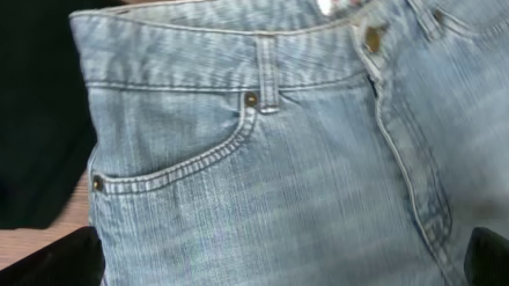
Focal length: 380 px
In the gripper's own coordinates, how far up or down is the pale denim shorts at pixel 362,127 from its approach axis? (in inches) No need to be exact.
Down 2 in
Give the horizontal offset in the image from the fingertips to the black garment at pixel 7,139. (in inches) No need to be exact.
Left 7 in
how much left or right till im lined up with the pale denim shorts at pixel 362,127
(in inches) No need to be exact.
Right 2 in
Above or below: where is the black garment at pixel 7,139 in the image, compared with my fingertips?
Above
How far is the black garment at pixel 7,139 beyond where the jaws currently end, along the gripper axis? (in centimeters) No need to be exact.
12 cm
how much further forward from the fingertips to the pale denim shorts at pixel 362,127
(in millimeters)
169 mm
